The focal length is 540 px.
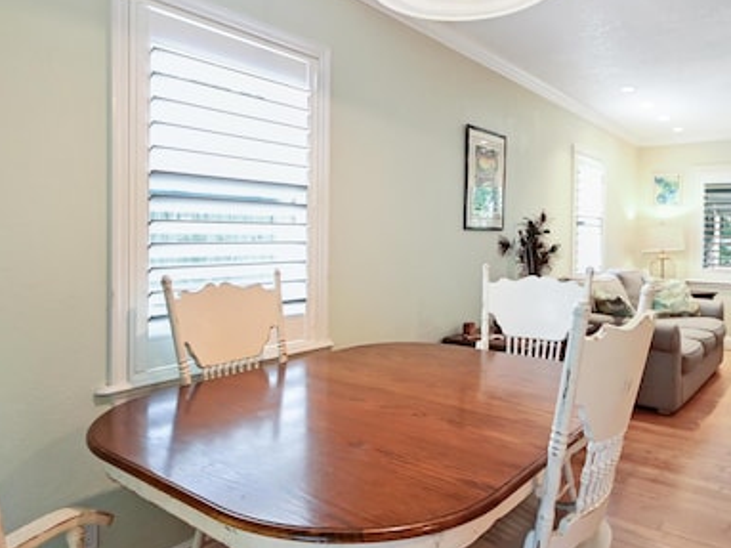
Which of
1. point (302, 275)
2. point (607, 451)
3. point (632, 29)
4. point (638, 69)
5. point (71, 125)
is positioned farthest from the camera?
point (638, 69)

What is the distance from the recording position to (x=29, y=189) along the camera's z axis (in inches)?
64.1

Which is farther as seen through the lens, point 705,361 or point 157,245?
point 705,361

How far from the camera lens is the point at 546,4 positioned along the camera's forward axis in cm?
291

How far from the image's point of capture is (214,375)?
1.95m

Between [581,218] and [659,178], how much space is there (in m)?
2.26

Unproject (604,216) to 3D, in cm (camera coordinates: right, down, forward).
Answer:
(265, -65, 598)

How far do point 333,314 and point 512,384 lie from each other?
113cm

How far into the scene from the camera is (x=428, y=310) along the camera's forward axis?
3.37 m

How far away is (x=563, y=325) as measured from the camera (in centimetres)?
231

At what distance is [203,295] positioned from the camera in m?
1.90

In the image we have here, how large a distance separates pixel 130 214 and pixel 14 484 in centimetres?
88

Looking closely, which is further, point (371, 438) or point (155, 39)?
point (155, 39)

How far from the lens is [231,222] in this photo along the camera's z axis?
7.15 feet

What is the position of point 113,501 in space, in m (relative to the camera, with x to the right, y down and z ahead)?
(-0.85, 0.76, 1.89)

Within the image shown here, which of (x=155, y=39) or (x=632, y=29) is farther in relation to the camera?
(x=632, y=29)

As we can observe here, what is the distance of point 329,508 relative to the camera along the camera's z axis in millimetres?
981

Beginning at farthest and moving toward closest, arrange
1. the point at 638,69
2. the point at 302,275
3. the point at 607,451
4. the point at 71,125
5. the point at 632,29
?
1. the point at 638,69
2. the point at 632,29
3. the point at 302,275
4. the point at 71,125
5. the point at 607,451

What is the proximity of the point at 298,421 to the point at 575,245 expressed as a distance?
4524 millimetres

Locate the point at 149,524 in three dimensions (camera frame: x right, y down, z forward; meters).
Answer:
(-0.77, 0.88, 2.01)

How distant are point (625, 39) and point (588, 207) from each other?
2.43 m

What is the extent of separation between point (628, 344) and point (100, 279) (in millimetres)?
1591

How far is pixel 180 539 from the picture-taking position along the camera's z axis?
6.92ft
